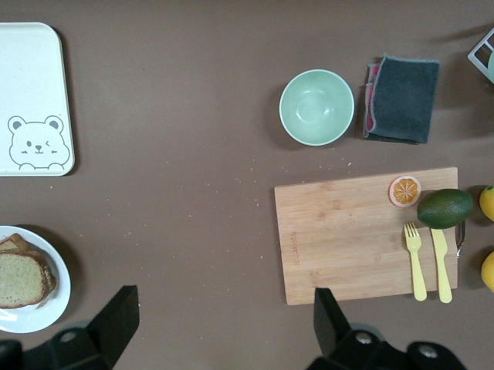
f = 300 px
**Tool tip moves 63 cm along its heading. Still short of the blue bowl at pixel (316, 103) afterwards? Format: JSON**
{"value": false}

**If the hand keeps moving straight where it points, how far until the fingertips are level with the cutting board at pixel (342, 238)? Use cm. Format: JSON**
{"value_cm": 38.6}

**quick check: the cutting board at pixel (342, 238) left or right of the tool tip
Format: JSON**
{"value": "right"}

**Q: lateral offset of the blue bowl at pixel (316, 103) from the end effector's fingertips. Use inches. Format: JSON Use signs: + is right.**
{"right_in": 5.2}

